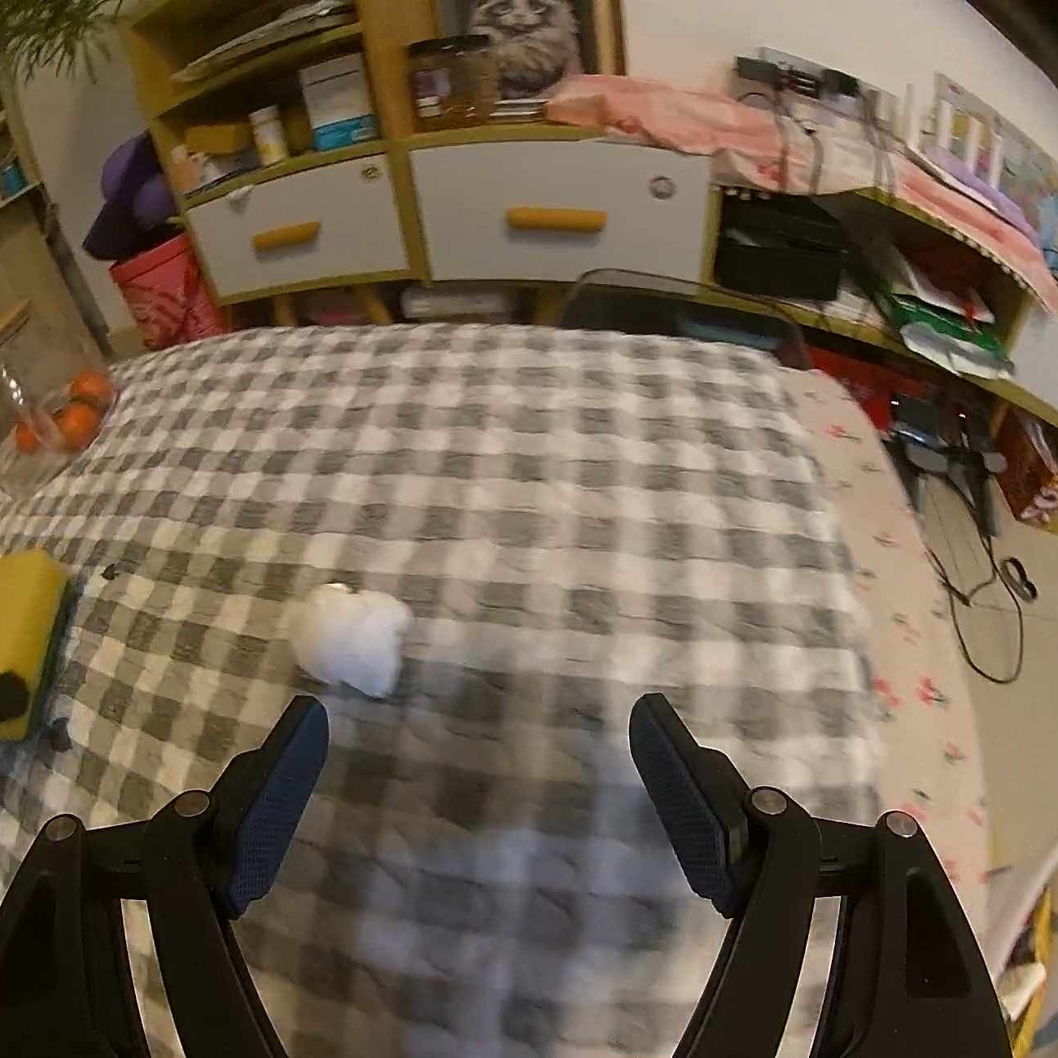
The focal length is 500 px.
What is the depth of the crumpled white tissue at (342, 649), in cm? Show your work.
Physical size ≈ 3.2 cm
Endpoints: (334, 685), (357, 589)
Apparent size = sqrt((357 - 334)^2 + (685 - 589)^2) = 99 px
Depth = focal length * physical size / apparent size = 500 * 3.2 / 99 = 16.2 cm
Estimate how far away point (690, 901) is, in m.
0.11
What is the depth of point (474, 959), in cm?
10.9
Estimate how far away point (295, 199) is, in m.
0.52
